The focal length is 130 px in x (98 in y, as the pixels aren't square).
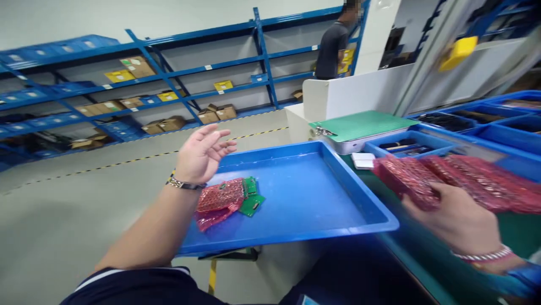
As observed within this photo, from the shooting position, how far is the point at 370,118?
54.4cm

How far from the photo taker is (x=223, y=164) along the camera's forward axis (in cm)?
55.2

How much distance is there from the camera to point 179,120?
3.030 m

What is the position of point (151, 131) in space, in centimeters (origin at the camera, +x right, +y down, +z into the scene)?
(-299.1, -70.2, 322.9)

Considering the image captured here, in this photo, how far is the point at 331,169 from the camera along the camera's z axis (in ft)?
1.476

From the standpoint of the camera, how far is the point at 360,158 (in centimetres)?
44.9

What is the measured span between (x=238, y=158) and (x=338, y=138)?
0.383m

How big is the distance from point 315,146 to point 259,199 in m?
0.326

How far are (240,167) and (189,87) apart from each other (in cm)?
348.4

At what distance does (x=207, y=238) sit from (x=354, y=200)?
38.6 centimetres

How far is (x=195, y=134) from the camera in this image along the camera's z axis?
234 mm

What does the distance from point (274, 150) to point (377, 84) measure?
526mm

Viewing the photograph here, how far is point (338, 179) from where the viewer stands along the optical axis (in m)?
0.412

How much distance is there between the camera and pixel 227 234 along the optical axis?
32.6 cm

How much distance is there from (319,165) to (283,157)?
14.4cm

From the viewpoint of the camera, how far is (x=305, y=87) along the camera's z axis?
2.070 feet

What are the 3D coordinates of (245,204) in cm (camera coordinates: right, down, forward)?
(-7.9, 19.5, 38.0)

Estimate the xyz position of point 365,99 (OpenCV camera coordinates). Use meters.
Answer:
(0.388, -0.297, 0.551)
